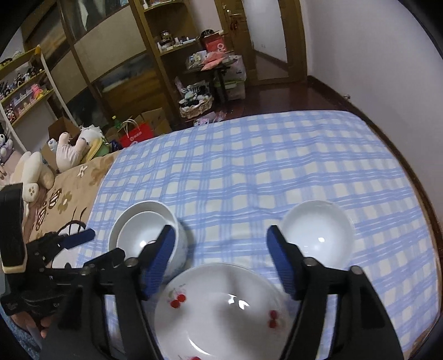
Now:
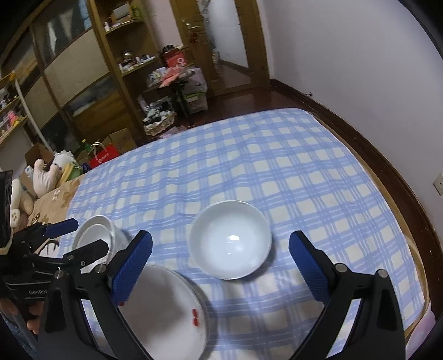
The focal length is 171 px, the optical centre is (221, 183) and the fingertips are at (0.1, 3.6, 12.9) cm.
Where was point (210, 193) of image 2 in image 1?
[284, 188]
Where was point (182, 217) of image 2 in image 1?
[258, 211]
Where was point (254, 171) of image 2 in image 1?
[325, 171]
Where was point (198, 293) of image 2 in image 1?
[277, 294]
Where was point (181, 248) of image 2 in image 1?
[257, 245]
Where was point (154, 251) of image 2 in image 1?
[222, 247]
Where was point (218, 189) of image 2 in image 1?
[293, 184]
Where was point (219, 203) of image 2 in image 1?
[309, 201]
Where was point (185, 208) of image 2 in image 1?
[258, 201]
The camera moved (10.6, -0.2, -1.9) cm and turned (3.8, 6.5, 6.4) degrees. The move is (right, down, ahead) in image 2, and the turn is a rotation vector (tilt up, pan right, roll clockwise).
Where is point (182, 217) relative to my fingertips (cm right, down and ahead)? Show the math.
In image 1: (258, 211)
Lens distortion: small
With the camera's turn undone = (258, 211) rotated by (-3.8, -6.5, -6.4) degrees = (242, 219)
Parallax in x = 242 − 182 = 60 px
Pixels from centre = 242 − 221 = 21 px
Depth = (focal length × move right − pixels from centre × move ahead) ÷ parallax = (171 × 10.6 − 21 × (-1.9)) ÷ 60 = (1812.6 − (-39.9)) ÷ 60 = 1852.5 ÷ 60 = 30.9 cm
Right of the camera ≈ -7.2 cm
Down from the camera ≈ 6.2 cm
From the fingertips = (right, down, depth) − fingertips = (-7.2, 6.2, 30.9) − (0.1, 3.6, 12.9) = (-7.3, 2.6, 18.0) cm
If I closed now, would that point be between the fingertips? no
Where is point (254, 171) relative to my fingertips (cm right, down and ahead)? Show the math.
In image 1: (325, 171)
Lens distortion: too large to triangulate
Depth ≈ 33.7 cm
Right of the camera ≈ 6.7 cm
Down from the camera ≈ -2.4 cm
From the fingertips = (right, down, depth) − fingertips = (6.7, -2.4, 33.7) − (0.1, 3.6, 12.9) = (6.6, -6.0, 20.8) cm
If I closed now, would that point be between the fingertips? no
